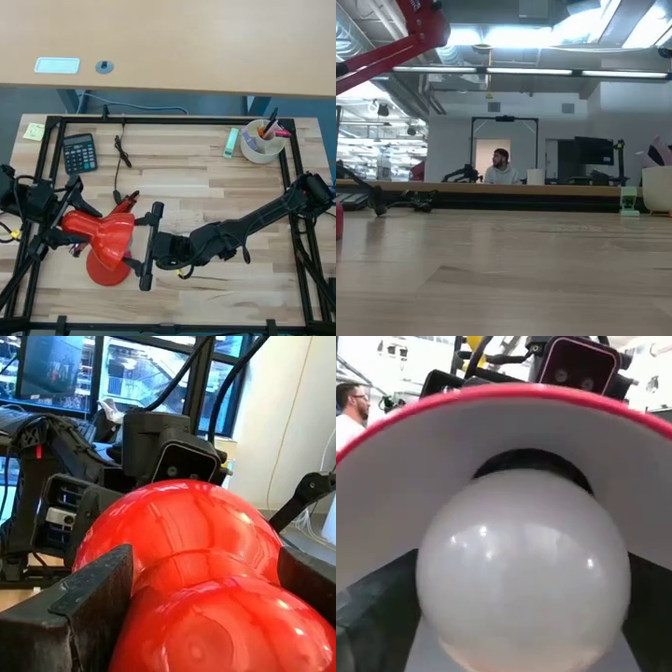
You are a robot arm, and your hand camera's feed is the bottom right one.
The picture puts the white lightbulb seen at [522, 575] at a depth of 6.8 cm.
